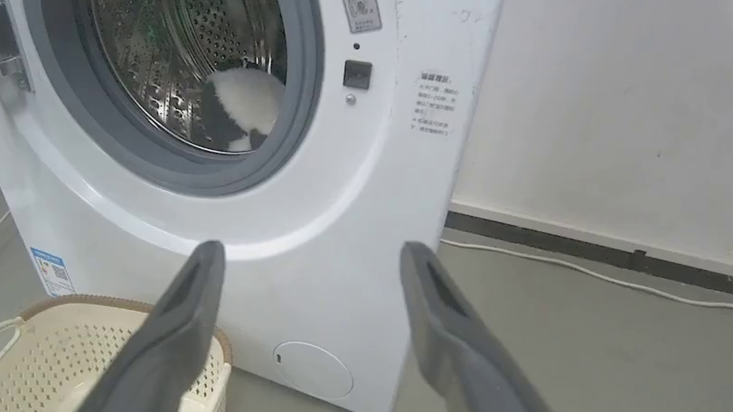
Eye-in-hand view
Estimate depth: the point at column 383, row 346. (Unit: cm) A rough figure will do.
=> 52 cm
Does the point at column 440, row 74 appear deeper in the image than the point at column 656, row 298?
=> No
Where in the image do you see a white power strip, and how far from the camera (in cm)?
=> Not found
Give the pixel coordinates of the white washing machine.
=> column 357, row 251
